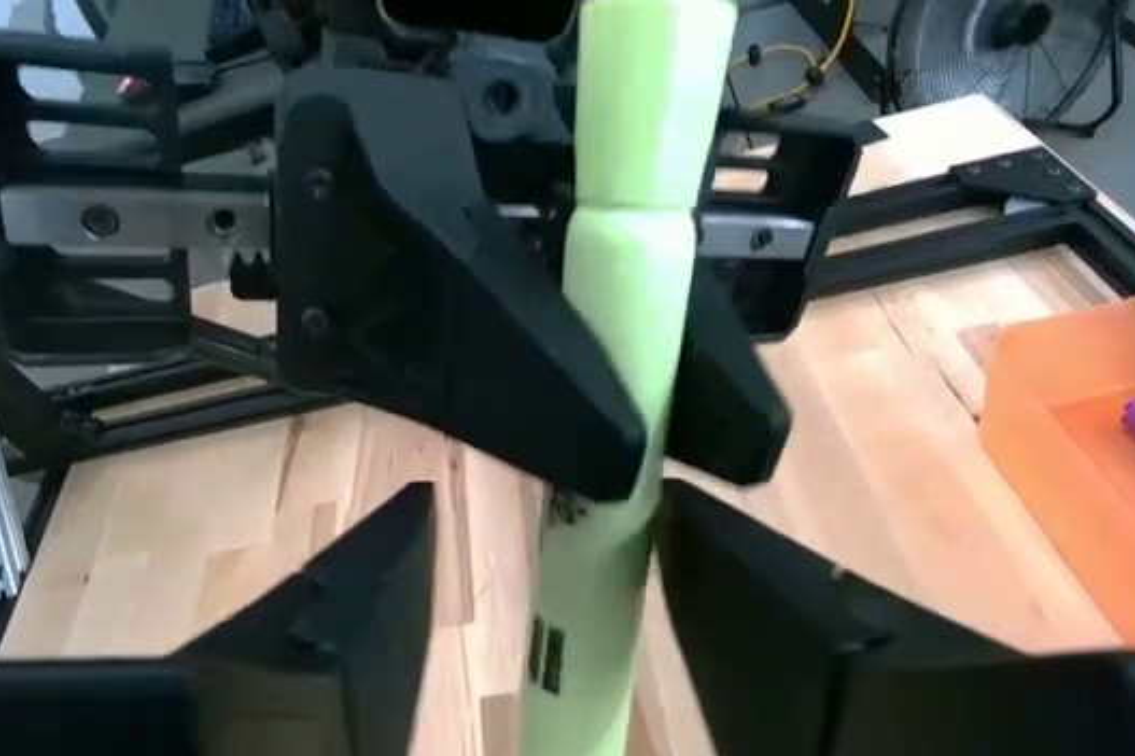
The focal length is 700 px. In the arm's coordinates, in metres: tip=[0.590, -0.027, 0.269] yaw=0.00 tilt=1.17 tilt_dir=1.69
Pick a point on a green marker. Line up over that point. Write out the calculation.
Green marker: at (640, 302)
Spot straight below the gripper: (552, 508)
Gap right in the picture ≈ 0.019 m
Gap up in the picture ≈ 0.004 m
Picture right, in the arm's axes = (cos(yaw), sin(yaw)) = (cos(0.00), sin(0.00)) = (1.000, 0.000)
Picture up, in the arm's axes = (-sin(yaw), cos(yaw)) = (0.000, 1.000)
Move = gap right × picture right + gap up × picture up = 0.019 × (1.000, 0.000) + 0.004 × (0.000, 1.000) = (0.019, 0.004) m
Goal = tip + move = (0.590, -0.027) + (0.019, 0.004) = (0.609, -0.023) m
Length of the move = √(0.019² + 0.004²) = 0.019 m
Lined up before moving (within 0.02 m)? 0.019 < 0.02, so yes
